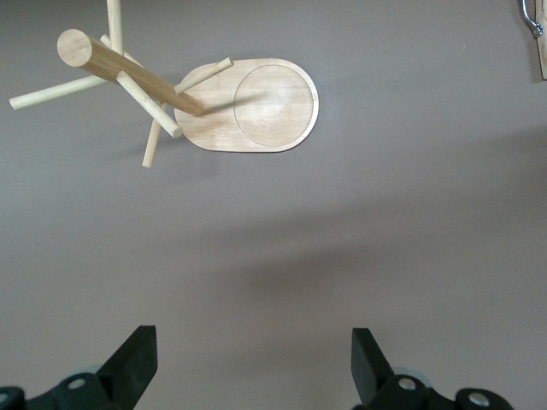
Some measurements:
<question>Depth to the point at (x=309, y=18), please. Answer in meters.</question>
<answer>about 0.480 m</answer>
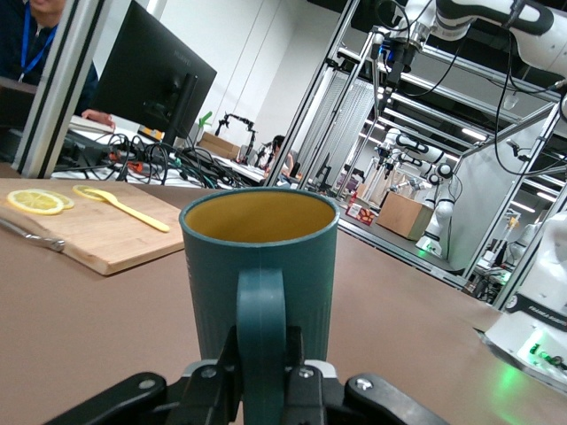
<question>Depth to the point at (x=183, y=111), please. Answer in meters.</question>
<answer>about 1.194 m</answer>
